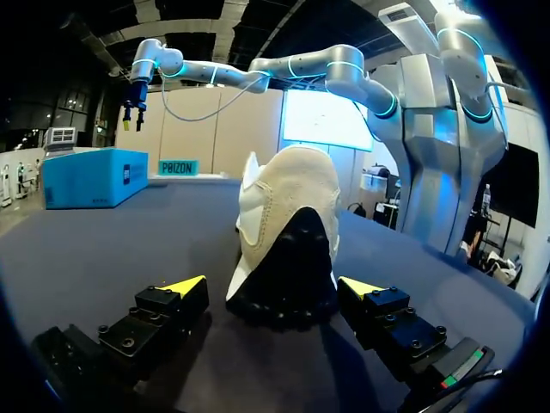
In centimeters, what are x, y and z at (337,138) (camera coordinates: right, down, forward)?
(71.6, -81.4, 183.9)

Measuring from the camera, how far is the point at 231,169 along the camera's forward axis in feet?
7.329

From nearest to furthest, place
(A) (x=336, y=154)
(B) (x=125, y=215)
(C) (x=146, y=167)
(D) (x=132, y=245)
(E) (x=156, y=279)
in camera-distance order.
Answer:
(E) (x=156, y=279)
(D) (x=132, y=245)
(B) (x=125, y=215)
(C) (x=146, y=167)
(A) (x=336, y=154)

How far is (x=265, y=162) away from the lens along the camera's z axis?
7.377ft

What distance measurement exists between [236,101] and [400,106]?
2031 mm

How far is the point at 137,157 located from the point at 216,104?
6.338ft

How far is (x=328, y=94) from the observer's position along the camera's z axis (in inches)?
68.15

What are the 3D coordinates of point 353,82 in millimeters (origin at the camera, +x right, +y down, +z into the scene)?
(237, -380, 400)

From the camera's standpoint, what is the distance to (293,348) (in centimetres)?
9.4

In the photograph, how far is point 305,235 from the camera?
0.315 feet

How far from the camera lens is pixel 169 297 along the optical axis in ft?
0.222

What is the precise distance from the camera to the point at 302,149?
104 millimetres

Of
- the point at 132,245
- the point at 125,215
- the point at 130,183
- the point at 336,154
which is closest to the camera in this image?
the point at 132,245

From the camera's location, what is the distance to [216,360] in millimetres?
78

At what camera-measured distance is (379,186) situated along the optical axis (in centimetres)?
257.5

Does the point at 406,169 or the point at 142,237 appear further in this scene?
the point at 406,169

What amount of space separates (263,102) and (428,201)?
6.977 feet

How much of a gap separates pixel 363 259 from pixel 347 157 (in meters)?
2.581

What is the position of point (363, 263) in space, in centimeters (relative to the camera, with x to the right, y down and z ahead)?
(12.1, 7.1, 21.5)

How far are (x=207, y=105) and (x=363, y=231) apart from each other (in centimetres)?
236.5

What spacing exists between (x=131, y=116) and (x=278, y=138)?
2194 millimetres

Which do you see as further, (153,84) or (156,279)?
(153,84)

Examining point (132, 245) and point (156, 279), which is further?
point (132, 245)
